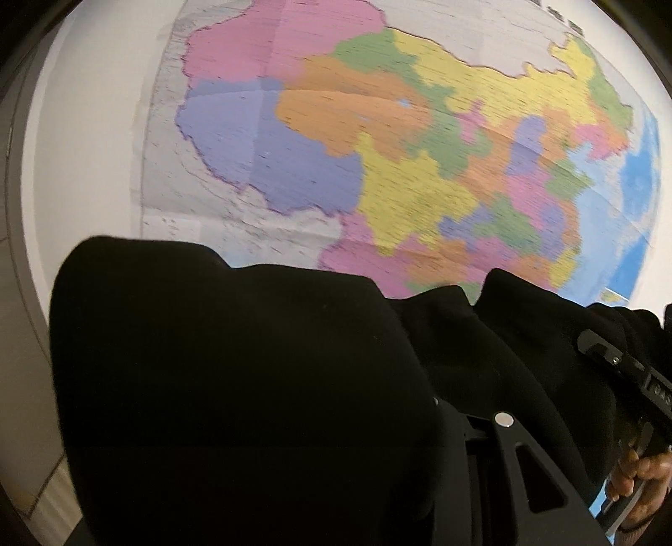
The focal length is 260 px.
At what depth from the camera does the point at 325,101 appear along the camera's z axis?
245 millimetres

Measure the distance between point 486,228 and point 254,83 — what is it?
1.150 ft

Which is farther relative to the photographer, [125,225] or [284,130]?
[125,225]

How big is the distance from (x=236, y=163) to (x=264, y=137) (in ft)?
0.17

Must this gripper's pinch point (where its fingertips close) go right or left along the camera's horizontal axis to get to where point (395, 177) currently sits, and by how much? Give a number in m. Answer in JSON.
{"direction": "right", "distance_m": 0.068}

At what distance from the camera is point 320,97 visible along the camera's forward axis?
9.59 inches

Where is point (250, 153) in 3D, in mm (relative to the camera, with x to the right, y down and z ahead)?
(-110, -172, 282)

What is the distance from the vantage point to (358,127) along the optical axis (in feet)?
0.84

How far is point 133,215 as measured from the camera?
1.104ft

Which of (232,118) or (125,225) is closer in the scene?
(232,118)

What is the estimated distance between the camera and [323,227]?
313 mm

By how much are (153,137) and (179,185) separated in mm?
108

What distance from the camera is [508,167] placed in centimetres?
24.2

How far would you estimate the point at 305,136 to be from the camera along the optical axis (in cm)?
26.7

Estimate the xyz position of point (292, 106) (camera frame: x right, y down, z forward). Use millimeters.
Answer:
(-53, -220, 251)

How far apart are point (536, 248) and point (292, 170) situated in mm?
345

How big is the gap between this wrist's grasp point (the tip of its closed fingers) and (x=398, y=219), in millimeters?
217

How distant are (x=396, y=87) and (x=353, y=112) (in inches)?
2.44

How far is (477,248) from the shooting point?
0.29 m

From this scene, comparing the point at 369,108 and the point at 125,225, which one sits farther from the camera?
the point at 125,225

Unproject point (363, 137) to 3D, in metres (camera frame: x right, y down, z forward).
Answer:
(0.031, -0.174, 0.260)

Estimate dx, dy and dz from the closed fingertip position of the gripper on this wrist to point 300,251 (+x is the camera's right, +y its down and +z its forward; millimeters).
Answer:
(-46, -83, 199)

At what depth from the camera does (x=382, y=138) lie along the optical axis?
257 millimetres

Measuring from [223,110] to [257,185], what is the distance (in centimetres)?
12.3
